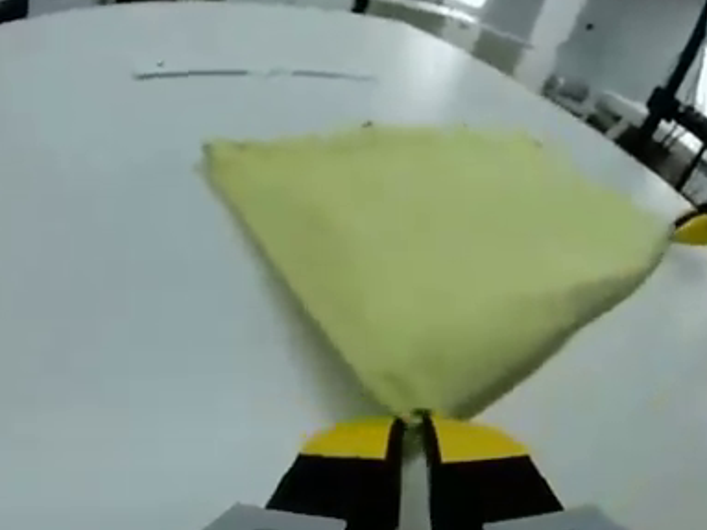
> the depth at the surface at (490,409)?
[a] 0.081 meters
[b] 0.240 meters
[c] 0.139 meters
c
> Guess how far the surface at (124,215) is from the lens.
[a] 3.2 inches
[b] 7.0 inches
b
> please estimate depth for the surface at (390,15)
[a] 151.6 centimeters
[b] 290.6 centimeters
b
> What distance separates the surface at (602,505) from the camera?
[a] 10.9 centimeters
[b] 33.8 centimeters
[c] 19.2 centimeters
a
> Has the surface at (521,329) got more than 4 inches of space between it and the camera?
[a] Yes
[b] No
a
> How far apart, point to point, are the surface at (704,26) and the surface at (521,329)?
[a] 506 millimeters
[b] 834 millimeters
b
